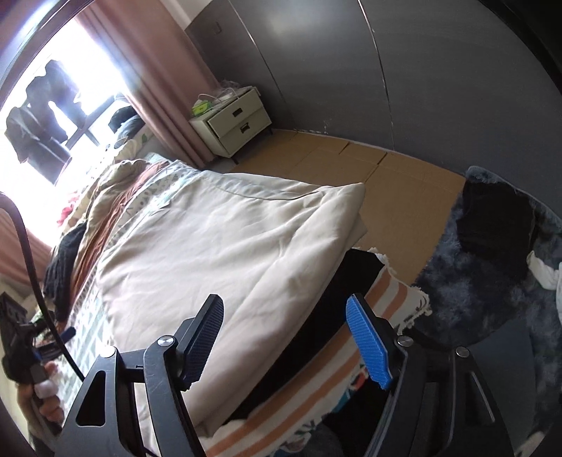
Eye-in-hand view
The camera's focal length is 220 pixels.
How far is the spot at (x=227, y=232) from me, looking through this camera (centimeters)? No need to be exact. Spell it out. twenty-seven centimetres
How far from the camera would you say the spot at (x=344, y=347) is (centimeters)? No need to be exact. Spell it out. twenty-four centimetres
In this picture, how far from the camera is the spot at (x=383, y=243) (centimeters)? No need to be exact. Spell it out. seventy-two centimetres
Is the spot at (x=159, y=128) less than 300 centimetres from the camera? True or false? true
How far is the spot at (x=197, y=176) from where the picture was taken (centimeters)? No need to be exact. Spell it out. thirty-eight centimetres
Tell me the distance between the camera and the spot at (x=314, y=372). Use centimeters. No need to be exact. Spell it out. twenty-three centimetres
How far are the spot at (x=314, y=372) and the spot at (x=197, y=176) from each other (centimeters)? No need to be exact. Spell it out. thirty-eight centimetres
